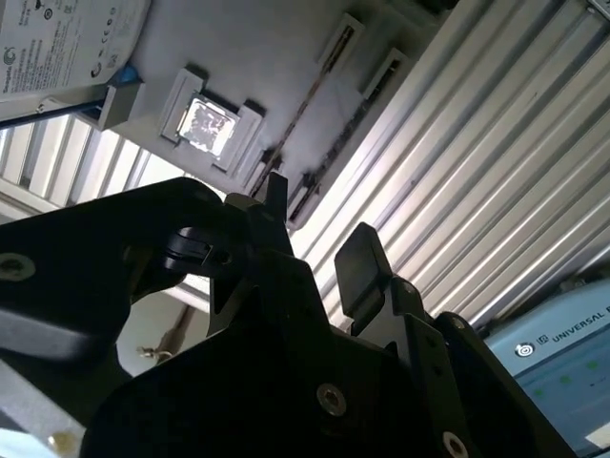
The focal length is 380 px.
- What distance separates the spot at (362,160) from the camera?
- 298 millimetres.
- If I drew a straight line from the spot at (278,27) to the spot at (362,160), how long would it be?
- 113 millimetres.
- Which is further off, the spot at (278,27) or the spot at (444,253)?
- The spot at (444,253).
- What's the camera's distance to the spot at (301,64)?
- 261 millimetres.
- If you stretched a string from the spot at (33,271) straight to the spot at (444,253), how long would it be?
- 319 millimetres.
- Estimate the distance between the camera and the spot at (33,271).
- 66 millimetres.
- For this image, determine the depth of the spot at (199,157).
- 291 millimetres.
